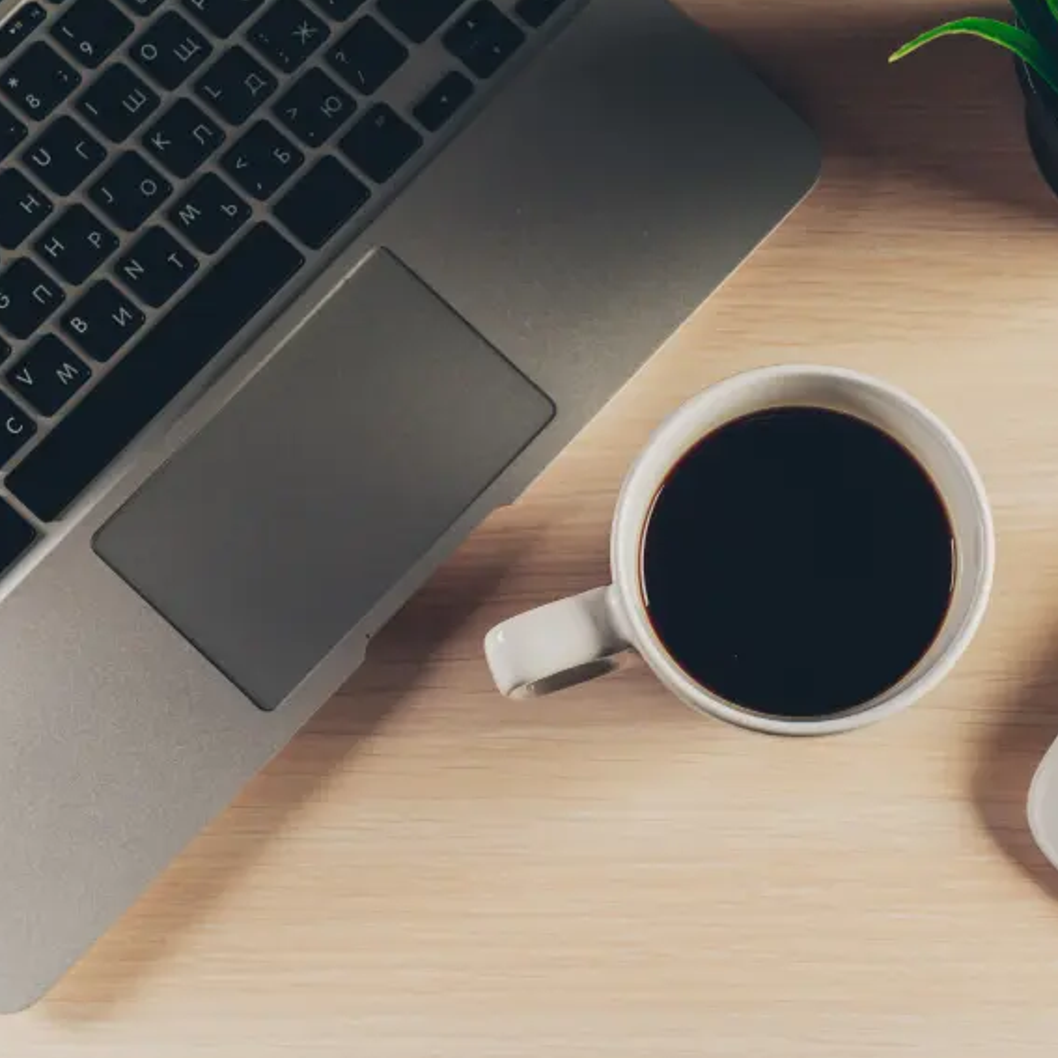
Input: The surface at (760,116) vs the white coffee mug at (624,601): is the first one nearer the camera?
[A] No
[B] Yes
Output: A
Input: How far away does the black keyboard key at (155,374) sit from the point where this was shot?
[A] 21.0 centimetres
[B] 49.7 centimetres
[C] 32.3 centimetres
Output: B
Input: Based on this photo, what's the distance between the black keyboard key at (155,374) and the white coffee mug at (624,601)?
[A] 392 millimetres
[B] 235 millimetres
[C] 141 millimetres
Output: C
